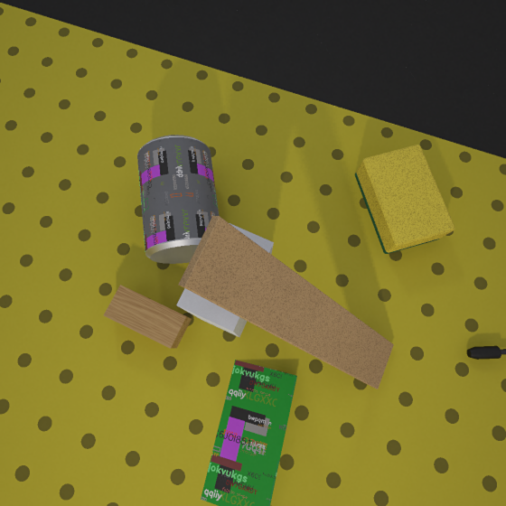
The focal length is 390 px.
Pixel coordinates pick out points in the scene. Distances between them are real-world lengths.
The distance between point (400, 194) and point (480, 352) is 172 mm.
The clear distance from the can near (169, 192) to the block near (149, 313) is 34 mm.
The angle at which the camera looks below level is 76°.
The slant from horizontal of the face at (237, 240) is 45°.
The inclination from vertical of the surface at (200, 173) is 45°.
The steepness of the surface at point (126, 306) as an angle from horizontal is 0°.
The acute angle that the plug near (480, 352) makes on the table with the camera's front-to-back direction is 87°.
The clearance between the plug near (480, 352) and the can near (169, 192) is 263 mm.
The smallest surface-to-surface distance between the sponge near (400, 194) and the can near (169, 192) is 155 mm.
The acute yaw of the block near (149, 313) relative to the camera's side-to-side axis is 25°.
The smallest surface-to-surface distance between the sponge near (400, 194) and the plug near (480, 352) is 113 mm.
